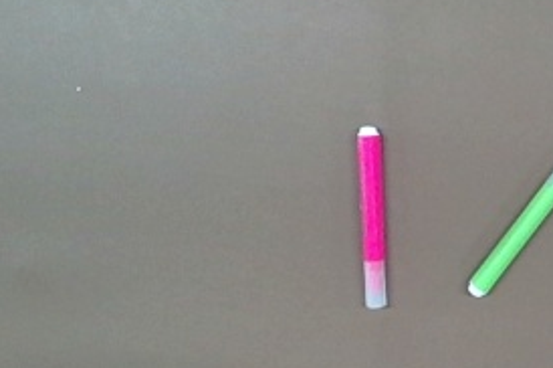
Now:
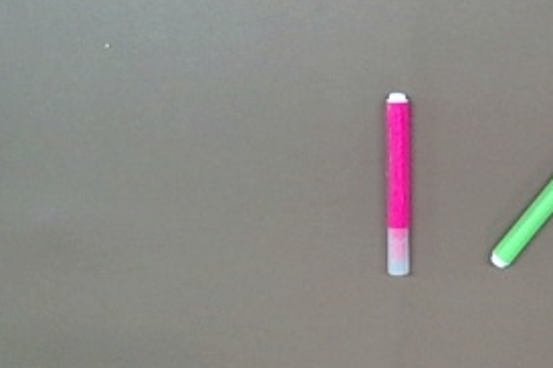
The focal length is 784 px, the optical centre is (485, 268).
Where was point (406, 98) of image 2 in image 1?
[377, 131]
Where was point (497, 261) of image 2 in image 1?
[475, 291]
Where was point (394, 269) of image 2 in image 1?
[372, 302]
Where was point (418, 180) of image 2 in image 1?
[393, 212]
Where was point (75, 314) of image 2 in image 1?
[55, 357]
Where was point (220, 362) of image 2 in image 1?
out of view
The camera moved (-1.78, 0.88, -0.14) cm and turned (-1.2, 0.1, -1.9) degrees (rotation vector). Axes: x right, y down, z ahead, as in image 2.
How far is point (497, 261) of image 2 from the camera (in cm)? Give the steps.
In image 1: (475, 291)
Lens distortion: small
With the camera's turn undone = (475, 291) rotated by (1.2, -0.1, 1.9) degrees = (473, 274)
Parallax in x = 473 - 497 = -24 px
Pixels from centre = 473 - 485 = -12 px
Depth = (focal length · move right - pixels from centre · move ahead) / parallax = (784 · (-1.78) - (-12) · (-0.14)) / (-24) = (-1395.52 - 1.68) / (-24) = -1397.2 / (-24) = 58.2 cm
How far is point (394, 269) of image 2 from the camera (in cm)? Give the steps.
In image 1: (372, 302)
Lens distortion: small
With the camera's turn undone = (372, 302) rotated by (1.2, -0.1, 1.9) degrees = (370, 282)
Parallax in x = 370 - 394 = -24 px
Pixels from centre = 370 - 485 = -115 px
Depth = (focal length · move right - pixels from centre · move ahead) / parallax = (784 · (-1.78) - (-115) · (-0.14)) / (-24) = (-1395.52 - 16.1) / (-24) = -1411.62 / (-24) = 58.8 cm
